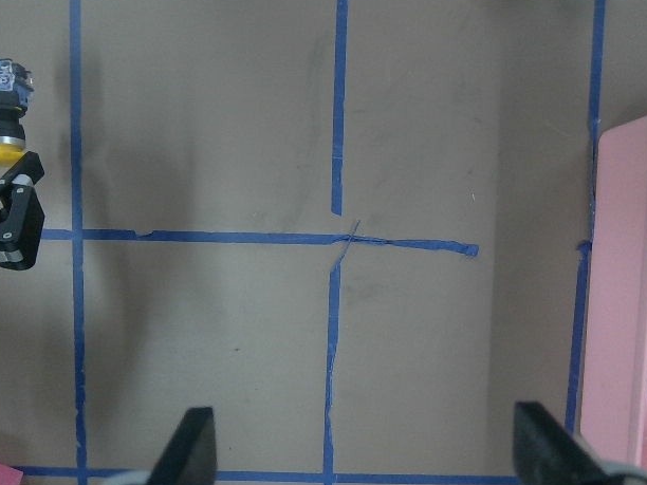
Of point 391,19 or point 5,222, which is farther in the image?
point 391,19

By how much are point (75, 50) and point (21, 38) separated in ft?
0.163

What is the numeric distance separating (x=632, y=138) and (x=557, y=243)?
11.1cm

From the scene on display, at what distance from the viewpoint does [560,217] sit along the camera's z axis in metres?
0.458

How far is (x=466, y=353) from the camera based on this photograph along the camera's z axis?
1.543ft

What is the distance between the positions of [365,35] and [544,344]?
0.335 metres

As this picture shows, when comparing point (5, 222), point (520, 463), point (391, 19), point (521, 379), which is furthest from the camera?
point (521, 379)

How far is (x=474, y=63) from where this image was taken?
1.454 ft

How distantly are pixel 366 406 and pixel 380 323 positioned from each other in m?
0.082

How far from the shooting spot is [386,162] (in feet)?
1.483

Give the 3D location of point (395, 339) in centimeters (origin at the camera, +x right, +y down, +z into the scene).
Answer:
(6.9, 9.3, 46.9)

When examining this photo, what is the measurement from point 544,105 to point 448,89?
0.090 meters

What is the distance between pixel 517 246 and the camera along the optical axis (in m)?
0.460

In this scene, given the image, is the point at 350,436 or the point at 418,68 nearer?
the point at 418,68

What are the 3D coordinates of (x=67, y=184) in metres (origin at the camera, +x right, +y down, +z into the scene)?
(-0.236, -0.054, 0.452)

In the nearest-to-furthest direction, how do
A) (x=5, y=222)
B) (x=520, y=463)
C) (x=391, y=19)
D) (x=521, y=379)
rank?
1. (x=520, y=463)
2. (x=5, y=222)
3. (x=391, y=19)
4. (x=521, y=379)

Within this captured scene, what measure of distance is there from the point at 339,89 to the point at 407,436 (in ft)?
1.105

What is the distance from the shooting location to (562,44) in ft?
1.449

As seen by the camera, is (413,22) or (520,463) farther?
(413,22)

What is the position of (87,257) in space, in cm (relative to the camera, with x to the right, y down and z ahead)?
(-22.1, 1.4, 45.9)

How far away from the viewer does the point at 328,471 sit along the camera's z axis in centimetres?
48.1

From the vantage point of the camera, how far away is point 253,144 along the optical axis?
0.450 metres

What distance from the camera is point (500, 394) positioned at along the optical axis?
1.557 feet
